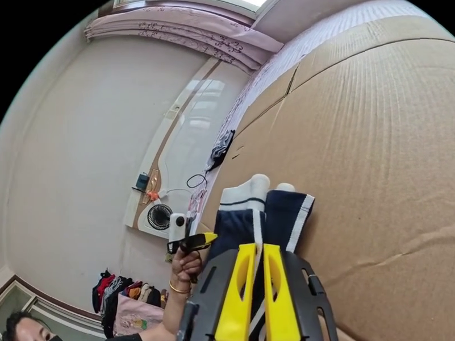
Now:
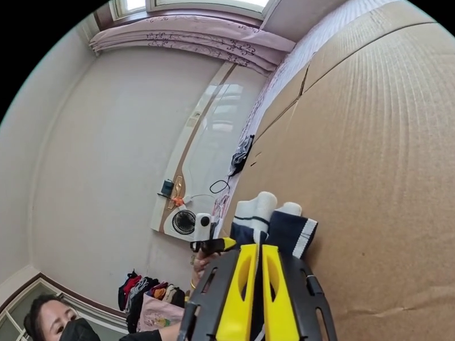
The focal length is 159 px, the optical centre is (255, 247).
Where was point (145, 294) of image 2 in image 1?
[120, 294]
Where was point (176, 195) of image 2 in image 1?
[152, 189]
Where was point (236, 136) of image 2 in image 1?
[213, 132]
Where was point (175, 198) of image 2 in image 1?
[150, 192]
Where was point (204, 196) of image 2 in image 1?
[180, 190]
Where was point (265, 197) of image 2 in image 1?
[260, 179]
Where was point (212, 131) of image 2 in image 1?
[189, 126]
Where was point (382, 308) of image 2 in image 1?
[382, 258]
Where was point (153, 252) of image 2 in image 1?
[126, 249]
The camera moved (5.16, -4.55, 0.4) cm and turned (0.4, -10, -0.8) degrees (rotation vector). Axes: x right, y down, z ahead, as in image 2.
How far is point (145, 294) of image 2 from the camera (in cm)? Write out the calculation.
In image 1: (120, 294)
Lens distortion: too large to triangulate
Depth by eye ≈ 179.5 cm
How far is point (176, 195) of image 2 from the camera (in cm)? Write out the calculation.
In image 1: (152, 189)
Lens distortion: too large to triangulate
Depth by eye ≈ 189.7 cm
